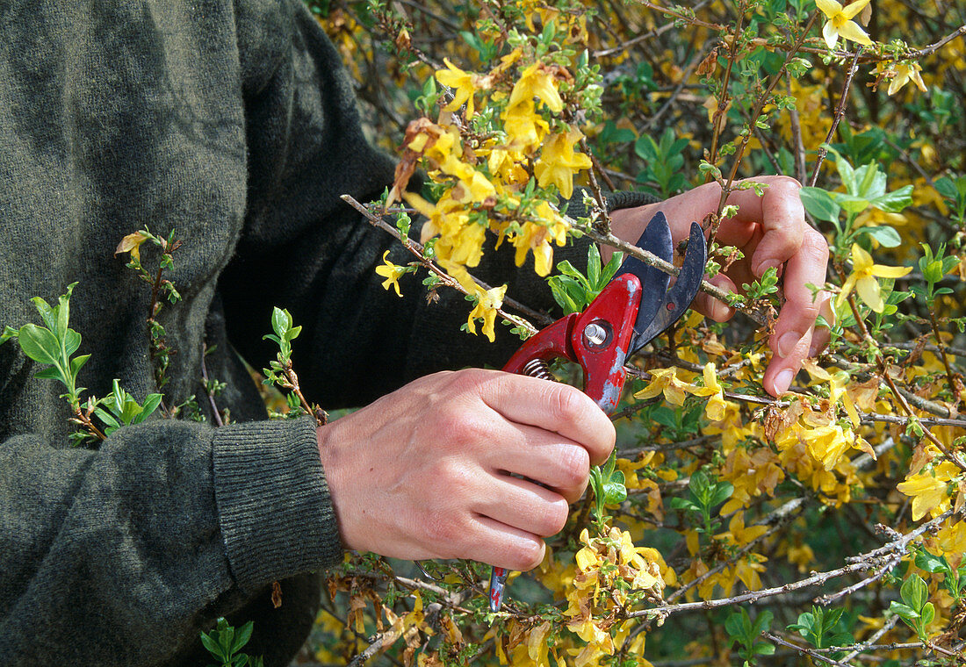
[INFO] the yellow flower cluster located at [494, 173] width, estimated (cm): 7.0
[INFO] the thin twig located at [443, 274] width, estimated (cm): 0.4
[INFO] the yellow flower cluster located at [494, 173] camera range (cm): 46.4
[INFO] depth of the ribbed knit cuff located at [273, 501] (cm): 54.3
